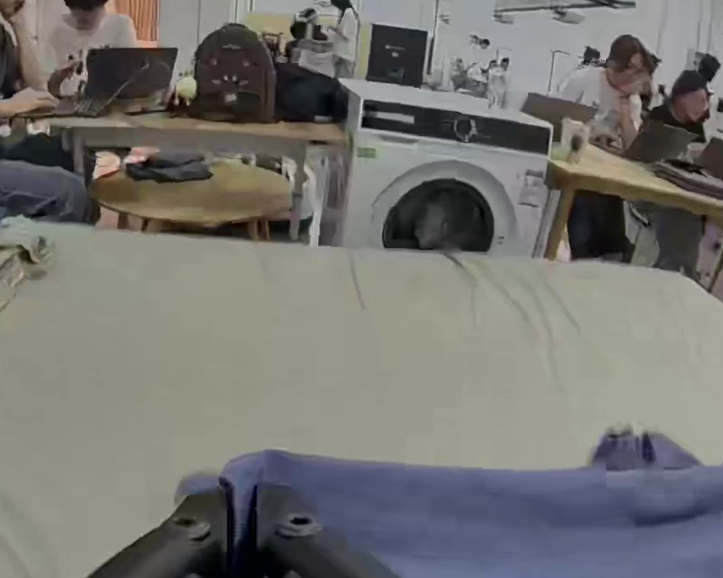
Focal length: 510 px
1. Tell me by how much the point at (308, 127) is farther from the camera than the point at (158, 500). A rough figure will do.
1.0m
2. Distance, the point at (127, 500) to the point at (308, 127)? A rough figure will do.
1.2m
3. How far does the camera sit from the point at (261, 202)? A rough figure will do.
1.7m
4. If I drew a straight line from the point at (611, 171) to the point at (158, 500), how long would it be? A rough figure will do.
1.6m
5. What distance is the point at (611, 171) from the camera at? A rough figure will do.
1.6m
6. Length of the straight line joining the point at (244, 449) and the point at (261, 202)? A rough figure will do.
1.3m
